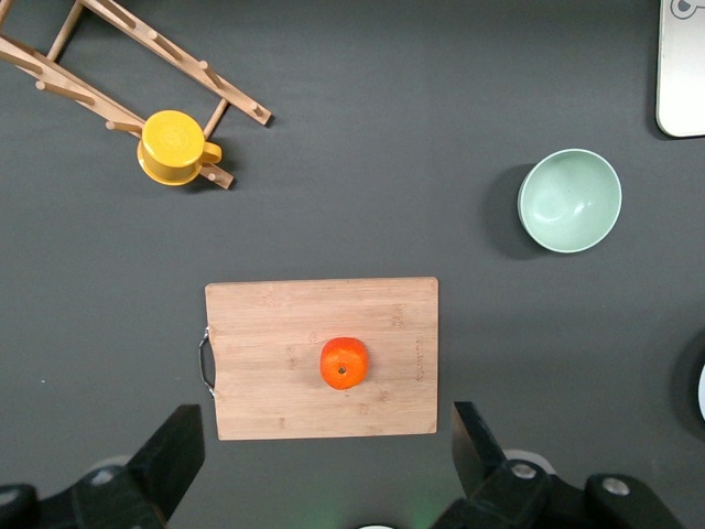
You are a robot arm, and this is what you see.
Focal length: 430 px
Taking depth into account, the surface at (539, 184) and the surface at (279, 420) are 510 mm apart.
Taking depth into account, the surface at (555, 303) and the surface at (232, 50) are 582 mm apart.
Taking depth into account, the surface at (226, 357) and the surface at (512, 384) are 433 mm apart.
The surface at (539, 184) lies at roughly 596 mm from the camera.
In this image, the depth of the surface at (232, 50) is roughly 571 mm.
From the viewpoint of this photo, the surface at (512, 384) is 652 mm away.
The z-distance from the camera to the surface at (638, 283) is 632 mm.
